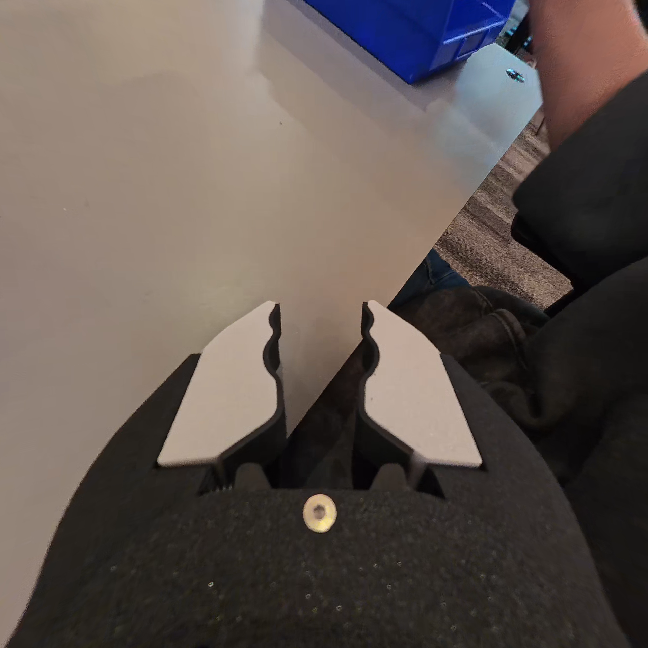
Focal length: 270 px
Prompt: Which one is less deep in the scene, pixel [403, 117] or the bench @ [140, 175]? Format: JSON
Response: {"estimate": "bench @ [140, 175]"}

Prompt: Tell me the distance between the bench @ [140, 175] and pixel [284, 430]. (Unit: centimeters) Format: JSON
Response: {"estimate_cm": 22.2}

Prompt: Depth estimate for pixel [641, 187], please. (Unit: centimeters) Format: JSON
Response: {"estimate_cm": 24.0}

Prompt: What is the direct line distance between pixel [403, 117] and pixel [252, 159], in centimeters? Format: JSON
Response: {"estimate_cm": 20.4}

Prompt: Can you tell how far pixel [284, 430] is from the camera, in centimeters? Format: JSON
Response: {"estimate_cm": 7.8}

